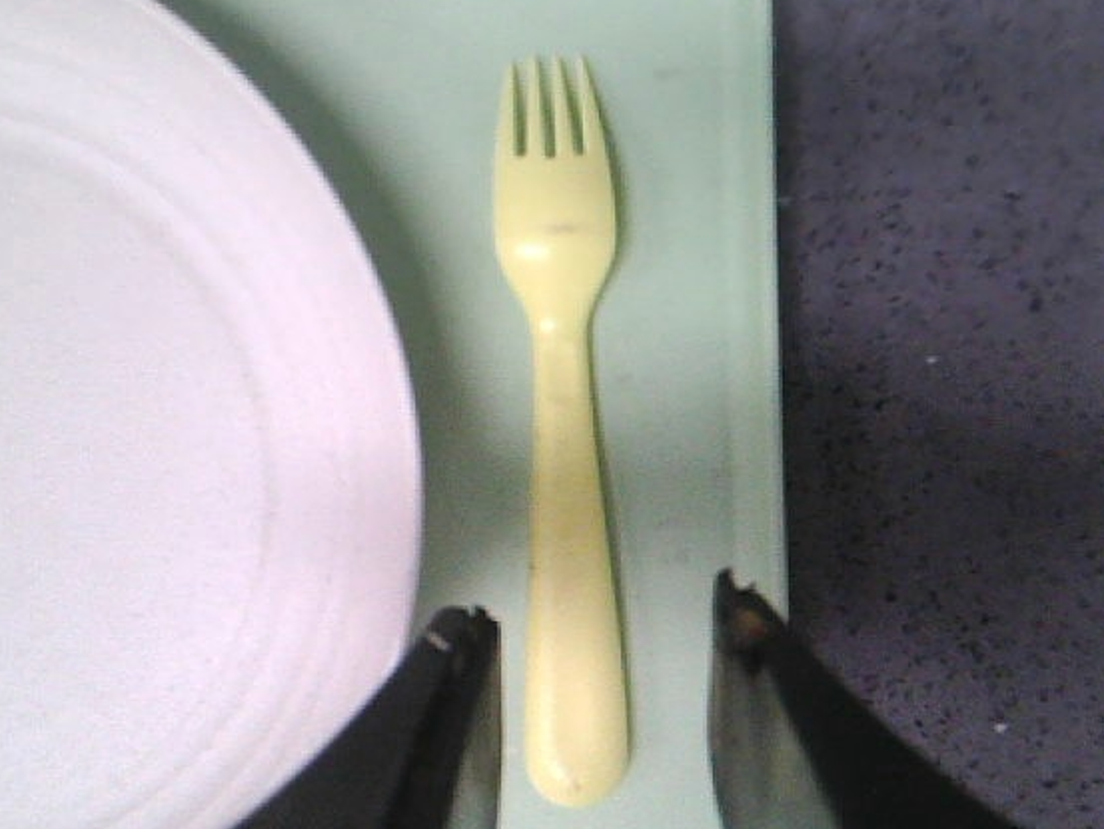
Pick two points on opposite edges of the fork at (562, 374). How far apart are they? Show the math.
Real span ≈ 15.5 cm
Edges: (546, 82), (586, 804)
Apparent span = √((586 - 546)² + (804 - 82)²) = 723 px
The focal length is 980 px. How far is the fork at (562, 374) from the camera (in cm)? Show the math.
Depth = focal length × real span / apparent span = 980 × 15.5 / 723 = 21.0 cm
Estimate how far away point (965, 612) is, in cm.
21.3
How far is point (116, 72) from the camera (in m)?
0.199
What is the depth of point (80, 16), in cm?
19.2
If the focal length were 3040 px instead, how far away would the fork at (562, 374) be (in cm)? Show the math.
Depth = focal length × real span / apparent span = 3040 × 15.5 / 723 = 65.2 cm
